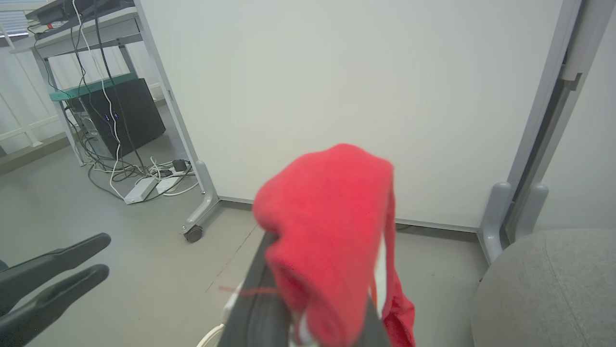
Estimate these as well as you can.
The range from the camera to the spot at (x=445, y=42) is 467 millimeters.
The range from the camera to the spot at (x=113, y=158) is 1579 millimeters.
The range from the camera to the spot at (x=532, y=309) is 274 millimeters.
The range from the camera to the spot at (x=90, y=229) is 996 millimeters.
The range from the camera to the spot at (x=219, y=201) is 1052 millimeters.
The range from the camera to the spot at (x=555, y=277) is 274 millimeters.
